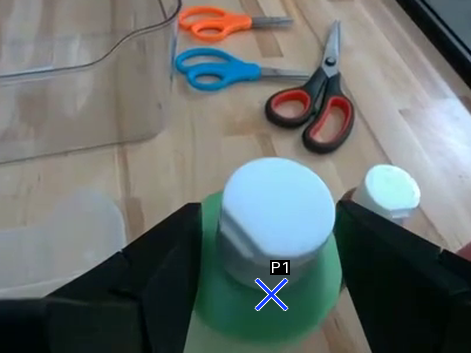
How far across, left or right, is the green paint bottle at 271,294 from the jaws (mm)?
left 3mm
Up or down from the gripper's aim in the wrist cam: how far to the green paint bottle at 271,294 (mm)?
down 12mm
